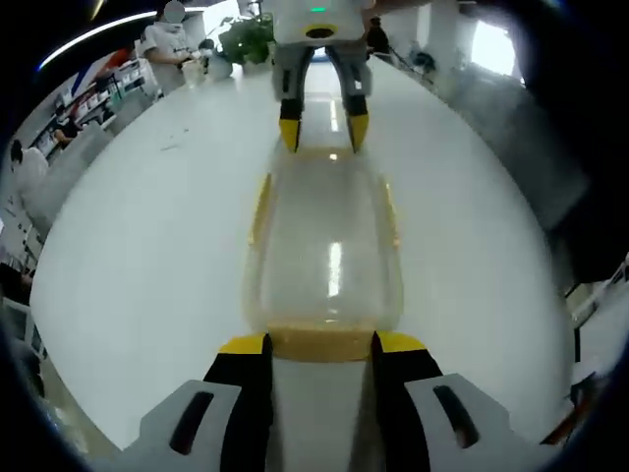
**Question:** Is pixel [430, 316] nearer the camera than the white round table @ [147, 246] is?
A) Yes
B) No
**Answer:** A) Yes

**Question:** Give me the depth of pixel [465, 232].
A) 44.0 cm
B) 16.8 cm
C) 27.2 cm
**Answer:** B) 16.8 cm

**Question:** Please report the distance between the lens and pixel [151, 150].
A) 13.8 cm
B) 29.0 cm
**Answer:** B) 29.0 cm

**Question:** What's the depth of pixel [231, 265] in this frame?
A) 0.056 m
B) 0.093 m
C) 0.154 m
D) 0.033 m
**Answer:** C) 0.154 m

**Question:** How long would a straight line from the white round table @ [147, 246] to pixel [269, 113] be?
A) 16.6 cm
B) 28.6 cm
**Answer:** B) 28.6 cm

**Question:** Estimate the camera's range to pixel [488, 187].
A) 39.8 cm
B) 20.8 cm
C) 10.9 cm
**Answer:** B) 20.8 cm

